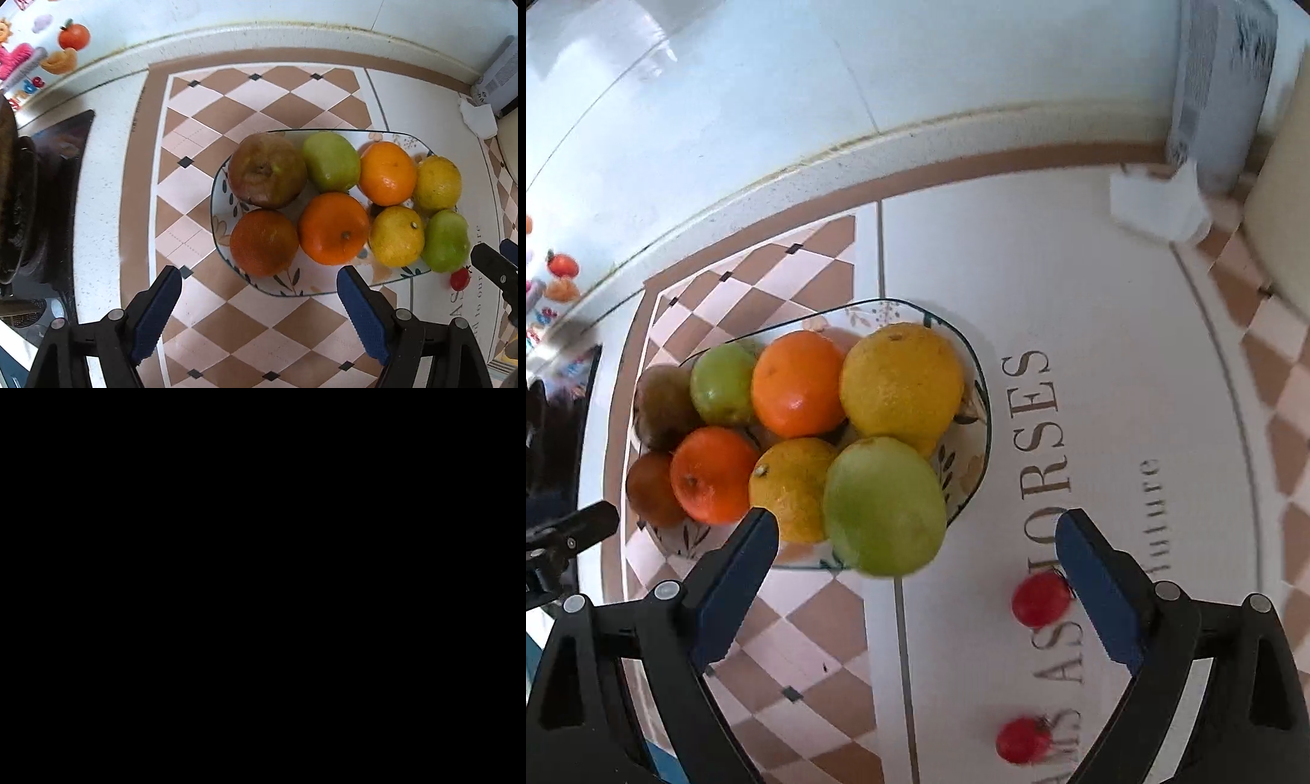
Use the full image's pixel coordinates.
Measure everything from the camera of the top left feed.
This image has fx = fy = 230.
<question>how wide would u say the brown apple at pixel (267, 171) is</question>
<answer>I'd say 2.6 in.</answer>
